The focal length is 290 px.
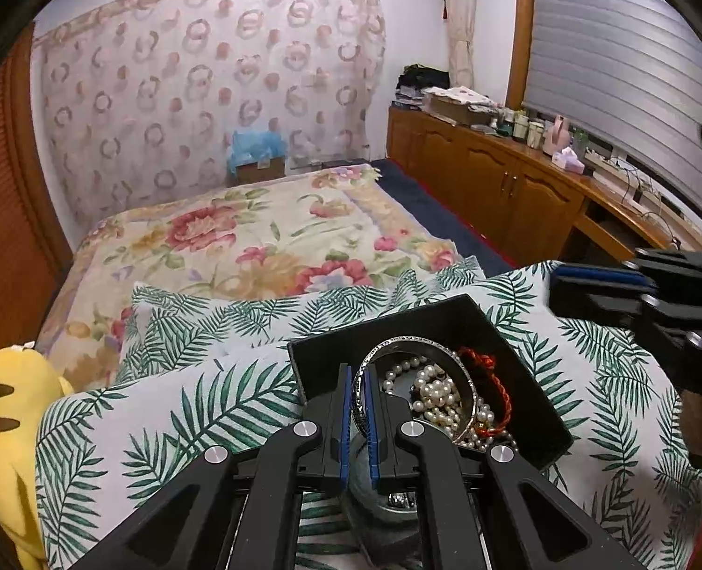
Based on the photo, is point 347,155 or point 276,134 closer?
point 276,134

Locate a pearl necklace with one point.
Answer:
[433, 395]

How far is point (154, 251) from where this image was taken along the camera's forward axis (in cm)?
79.3

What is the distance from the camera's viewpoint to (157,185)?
148.2cm

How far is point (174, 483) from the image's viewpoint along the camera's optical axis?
0.163 feet

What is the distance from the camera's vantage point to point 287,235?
34.00 inches

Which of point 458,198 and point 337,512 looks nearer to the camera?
point 337,512

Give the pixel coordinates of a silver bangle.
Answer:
(415, 345)

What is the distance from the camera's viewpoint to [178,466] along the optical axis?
141mm

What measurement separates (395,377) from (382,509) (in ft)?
0.318

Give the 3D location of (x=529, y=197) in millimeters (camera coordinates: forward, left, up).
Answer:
(1107, -821, 417)

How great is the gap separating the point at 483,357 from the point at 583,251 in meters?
1.404

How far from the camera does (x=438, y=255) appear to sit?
78.5 cm

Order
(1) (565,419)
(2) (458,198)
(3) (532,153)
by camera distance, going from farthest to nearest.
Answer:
(2) (458,198) → (3) (532,153) → (1) (565,419)

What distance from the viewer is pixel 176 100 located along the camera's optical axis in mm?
1218

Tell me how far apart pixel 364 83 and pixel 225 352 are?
191.8 cm

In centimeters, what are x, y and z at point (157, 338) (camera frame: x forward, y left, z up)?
(41.2, 33.7, -8.8)

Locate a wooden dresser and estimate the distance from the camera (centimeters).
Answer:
(522, 189), 112.8 centimeters

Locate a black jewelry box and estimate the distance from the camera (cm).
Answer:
(525, 413), 14.4 cm

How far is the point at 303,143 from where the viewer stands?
69.74 inches

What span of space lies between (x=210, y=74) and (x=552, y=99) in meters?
2.012

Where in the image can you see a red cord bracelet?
[494,381]

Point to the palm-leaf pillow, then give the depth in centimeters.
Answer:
(172, 404), 17.3 centimeters
